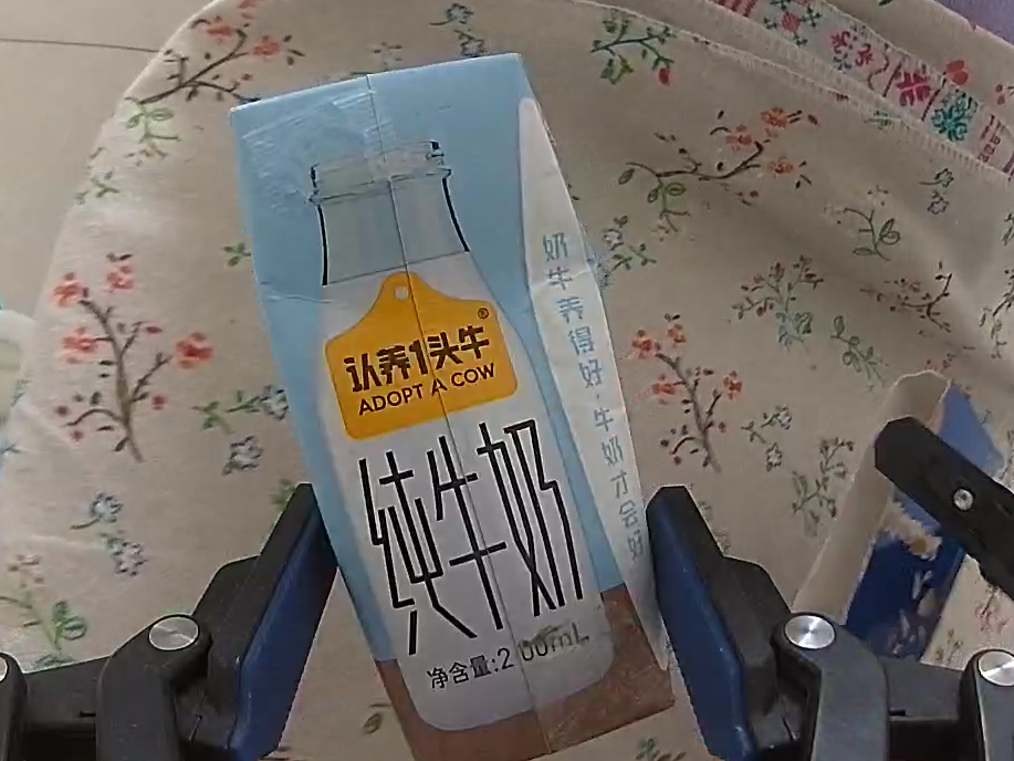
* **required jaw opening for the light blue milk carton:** 1.9 inches
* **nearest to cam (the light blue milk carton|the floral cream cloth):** The light blue milk carton
